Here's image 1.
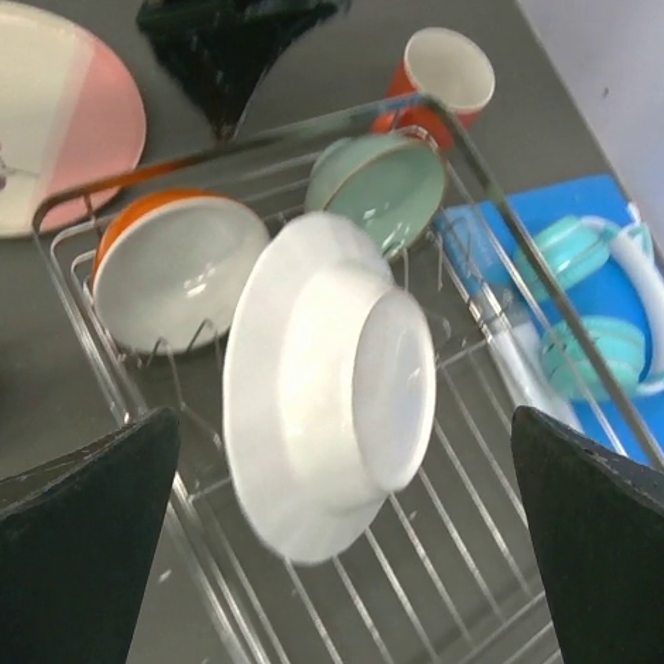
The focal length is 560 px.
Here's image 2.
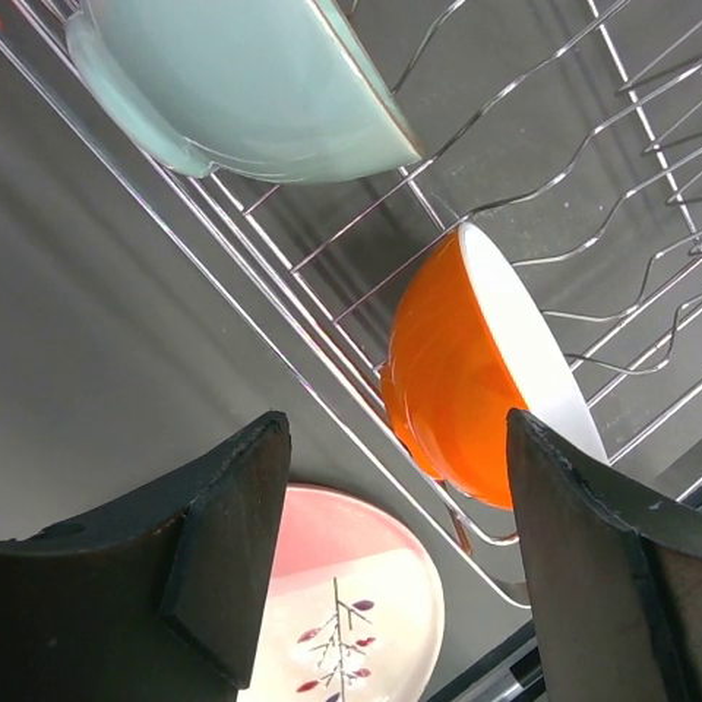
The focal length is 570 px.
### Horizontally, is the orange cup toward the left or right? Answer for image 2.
right

